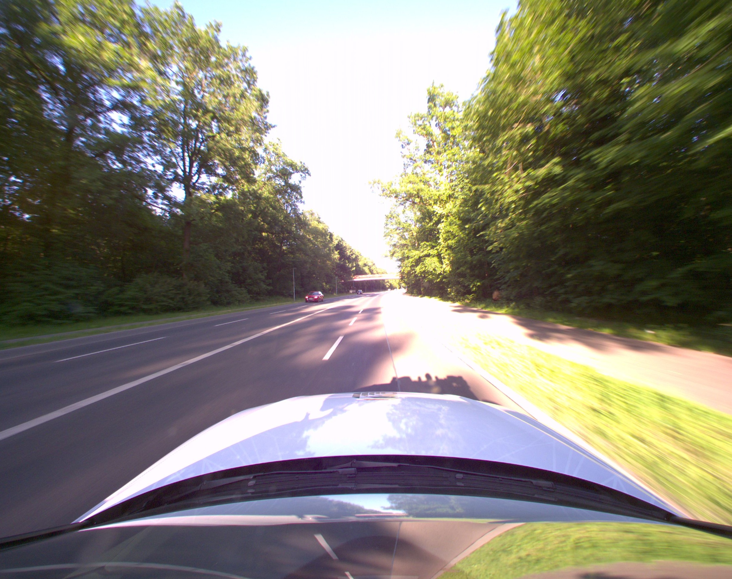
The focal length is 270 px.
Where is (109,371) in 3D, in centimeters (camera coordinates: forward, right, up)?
(527, -503, -159)

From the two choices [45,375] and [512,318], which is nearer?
[45,375]

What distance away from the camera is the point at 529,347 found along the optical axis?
21.6ft

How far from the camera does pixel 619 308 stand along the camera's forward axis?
9451 millimetres

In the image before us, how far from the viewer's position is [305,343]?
26.0 ft

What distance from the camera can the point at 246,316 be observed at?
16.3 metres

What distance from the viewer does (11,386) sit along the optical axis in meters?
4.51

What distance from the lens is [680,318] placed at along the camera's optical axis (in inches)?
303

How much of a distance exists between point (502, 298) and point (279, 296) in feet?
111

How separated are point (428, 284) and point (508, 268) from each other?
30037mm

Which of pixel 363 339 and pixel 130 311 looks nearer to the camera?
pixel 363 339

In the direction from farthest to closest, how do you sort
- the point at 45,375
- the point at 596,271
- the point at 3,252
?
the point at 3,252
the point at 596,271
the point at 45,375

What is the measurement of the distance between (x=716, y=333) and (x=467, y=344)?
5.25 m

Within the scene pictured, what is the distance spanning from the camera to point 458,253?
21.0 meters

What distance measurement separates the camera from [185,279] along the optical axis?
23651mm

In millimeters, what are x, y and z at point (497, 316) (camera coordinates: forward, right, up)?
(13695, 6311, -1410)

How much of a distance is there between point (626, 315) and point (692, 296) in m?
2.29

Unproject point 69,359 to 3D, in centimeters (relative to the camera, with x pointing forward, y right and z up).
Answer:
(631, -695, -162)

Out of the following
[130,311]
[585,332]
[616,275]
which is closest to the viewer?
[585,332]

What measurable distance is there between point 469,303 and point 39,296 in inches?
989

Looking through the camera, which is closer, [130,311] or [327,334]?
[327,334]

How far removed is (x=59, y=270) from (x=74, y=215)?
3284 millimetres

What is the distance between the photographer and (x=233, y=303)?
30.2 metres
